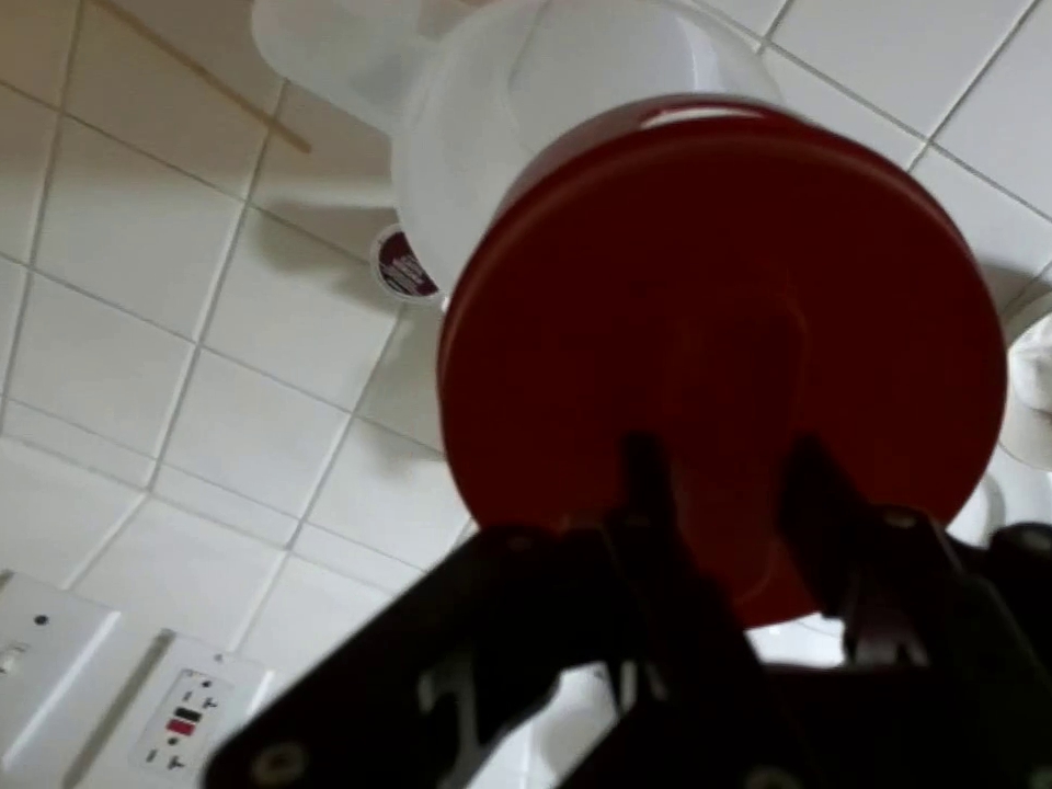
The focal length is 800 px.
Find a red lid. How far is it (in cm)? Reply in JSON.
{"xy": [720, 294], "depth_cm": 14.7}
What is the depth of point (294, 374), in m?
0.56
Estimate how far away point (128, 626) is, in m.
0.53
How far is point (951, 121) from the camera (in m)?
0.45
